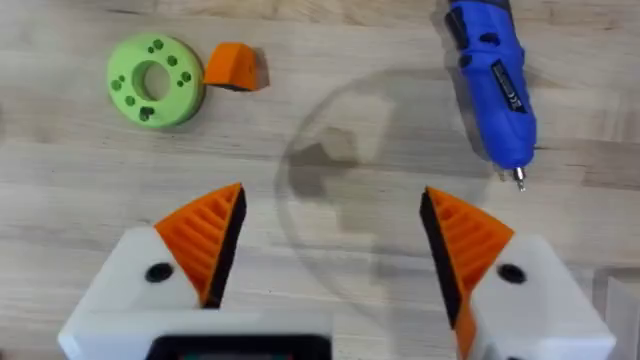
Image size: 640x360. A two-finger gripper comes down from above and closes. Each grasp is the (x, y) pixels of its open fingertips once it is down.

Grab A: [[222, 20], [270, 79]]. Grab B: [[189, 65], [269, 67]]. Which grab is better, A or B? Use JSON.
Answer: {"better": "B", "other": "slips"}

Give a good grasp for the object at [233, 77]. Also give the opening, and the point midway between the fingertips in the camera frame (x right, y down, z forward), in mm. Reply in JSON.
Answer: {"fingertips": [[192, 67], [265, 65]], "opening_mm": 61, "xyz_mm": [-80, -90, 304]}

